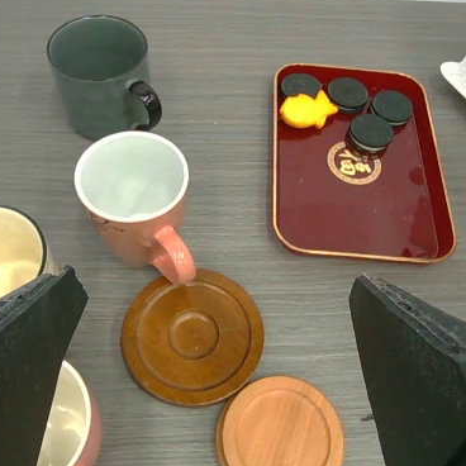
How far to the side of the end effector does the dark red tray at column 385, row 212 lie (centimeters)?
right by 15.9 cm
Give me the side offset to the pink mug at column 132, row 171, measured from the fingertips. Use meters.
left by 0.070 m
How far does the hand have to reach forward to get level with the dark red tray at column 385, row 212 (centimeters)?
23.3 cm
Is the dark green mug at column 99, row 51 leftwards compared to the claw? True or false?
true
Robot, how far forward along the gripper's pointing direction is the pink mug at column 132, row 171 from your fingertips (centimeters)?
21.2 cm
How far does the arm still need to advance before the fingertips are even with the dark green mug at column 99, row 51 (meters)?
0.365 m
